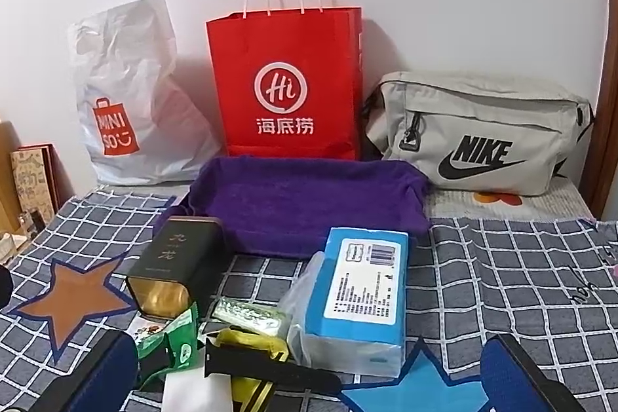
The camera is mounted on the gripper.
Question: Tell me the coordinates of the green packet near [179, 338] in the camera's frame of reference, where the axes are x right, y down, z forward, in centimetres.
Answer: (-10.9, 10.1, 31.6)

Question: What is the 3D position of the blue tissue pack relative to the camera, given as x, y, z in centimetres with axes x right, y down, z forward?
Answer: (4.0, 8.6, 35.1)

